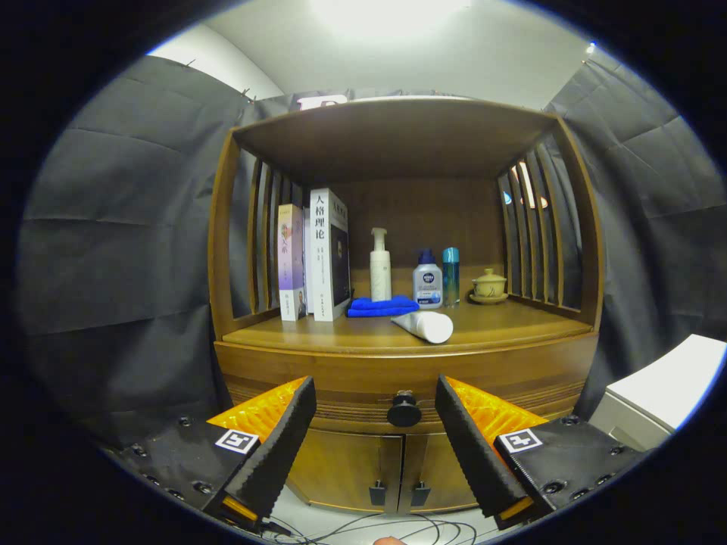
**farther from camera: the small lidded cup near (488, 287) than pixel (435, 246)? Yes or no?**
no

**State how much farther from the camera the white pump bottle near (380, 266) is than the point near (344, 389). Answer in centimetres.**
25.9

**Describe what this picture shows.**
A wide-angle view from a gripper with two jaws facing a wooden cabinet that holds books, toiletries, a blue cloth and a lidded cup, with dark fabric hung around it.

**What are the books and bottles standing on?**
A brown wooden cabinet shelf

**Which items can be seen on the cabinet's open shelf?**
There are upright books, a folded blue cloth, a white pump bottle, two other bottles, a white tube and a small lidded cup.

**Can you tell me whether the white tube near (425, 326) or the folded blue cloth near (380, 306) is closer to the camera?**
white tube

